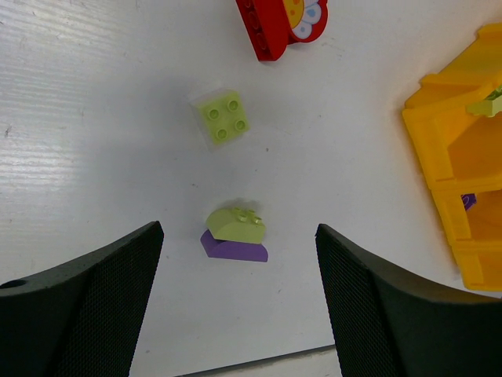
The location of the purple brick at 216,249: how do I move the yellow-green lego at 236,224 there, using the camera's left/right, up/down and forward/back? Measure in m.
left 0.018 meters, down 0.023 meters, forward 0.001 meters
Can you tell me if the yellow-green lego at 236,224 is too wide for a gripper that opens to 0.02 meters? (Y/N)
Y
